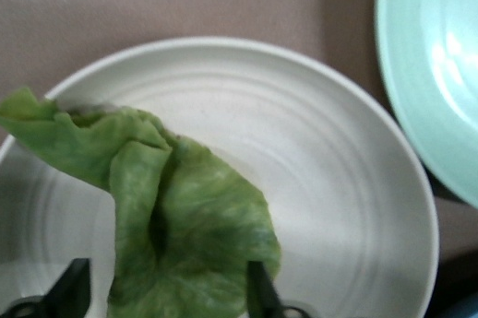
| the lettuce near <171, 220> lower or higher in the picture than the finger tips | Higher. |
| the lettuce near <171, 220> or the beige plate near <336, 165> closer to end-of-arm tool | The lettuce. |
